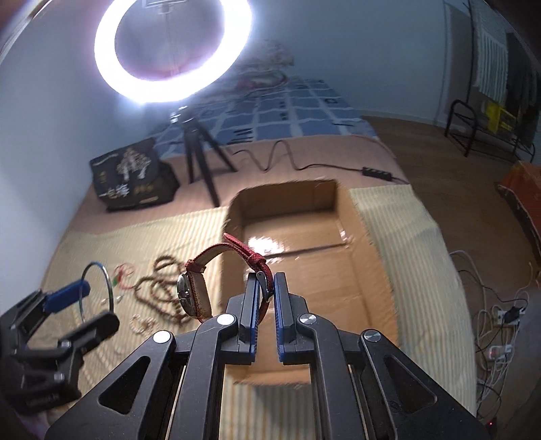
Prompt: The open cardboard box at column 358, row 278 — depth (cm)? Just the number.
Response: 25.3

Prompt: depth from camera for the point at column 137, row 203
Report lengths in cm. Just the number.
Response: 42.4

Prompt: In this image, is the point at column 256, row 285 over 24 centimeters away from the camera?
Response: Nope.

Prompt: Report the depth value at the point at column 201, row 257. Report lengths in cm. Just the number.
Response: 12.4

